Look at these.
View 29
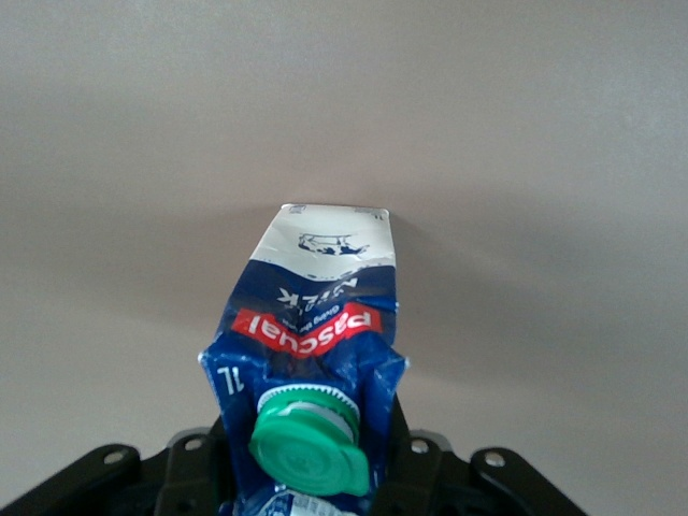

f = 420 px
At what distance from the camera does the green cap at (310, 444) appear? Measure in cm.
Close to 11.1 cm.
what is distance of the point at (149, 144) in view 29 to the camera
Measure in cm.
27.8 cm, roughly.
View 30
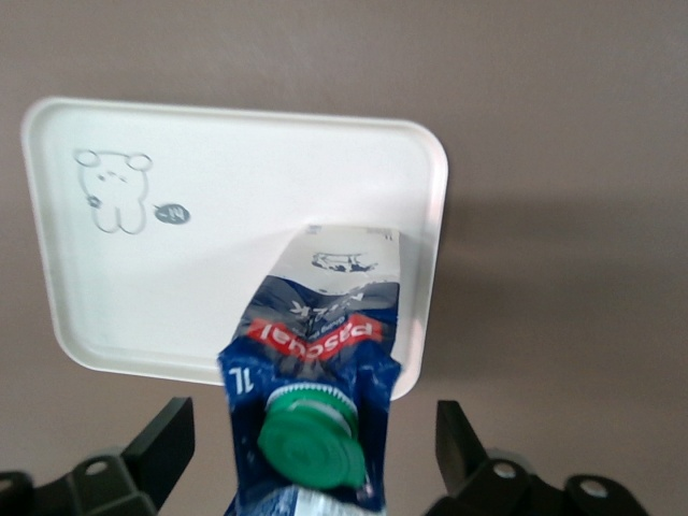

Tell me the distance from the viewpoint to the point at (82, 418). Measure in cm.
The camera is 38.8 cm from the point at (82, 418).
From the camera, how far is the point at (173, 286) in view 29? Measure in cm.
That's 31.4 cm.
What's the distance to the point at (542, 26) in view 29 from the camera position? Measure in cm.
The depth is 24.5 cm.
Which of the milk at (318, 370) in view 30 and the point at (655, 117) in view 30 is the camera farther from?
The point at (655, 117) in view 30 is farther.
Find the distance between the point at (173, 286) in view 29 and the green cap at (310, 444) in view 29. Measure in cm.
It comes to 23.9 cm.
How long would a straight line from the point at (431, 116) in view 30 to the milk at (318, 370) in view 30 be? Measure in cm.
Looks like 20.6 cm.
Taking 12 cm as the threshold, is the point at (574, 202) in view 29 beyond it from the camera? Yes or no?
Yes
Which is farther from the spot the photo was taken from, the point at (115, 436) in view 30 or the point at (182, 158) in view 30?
The point at (115, 436) in view 30, it's more distant.
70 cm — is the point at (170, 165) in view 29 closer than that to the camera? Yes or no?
Yes
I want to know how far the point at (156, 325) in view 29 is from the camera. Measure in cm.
I'd estimate 32.7 cm.
